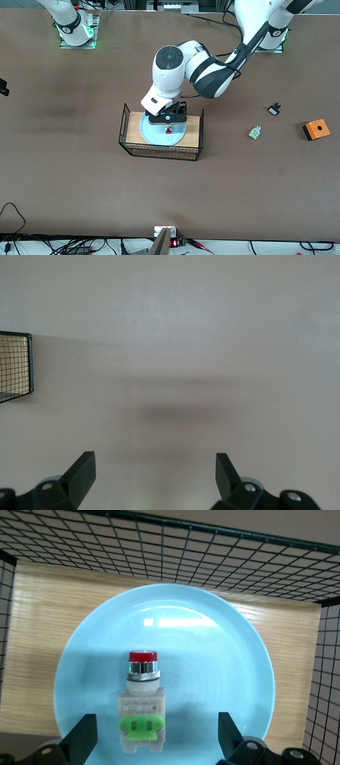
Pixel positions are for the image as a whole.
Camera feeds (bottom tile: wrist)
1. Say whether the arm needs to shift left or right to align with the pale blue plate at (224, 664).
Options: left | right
right
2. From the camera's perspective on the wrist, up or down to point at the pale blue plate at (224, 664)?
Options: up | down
up
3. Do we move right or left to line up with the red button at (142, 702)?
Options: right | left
left
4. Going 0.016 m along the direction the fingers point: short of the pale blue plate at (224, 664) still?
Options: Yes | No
Yes
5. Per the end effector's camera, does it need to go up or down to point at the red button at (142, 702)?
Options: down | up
up
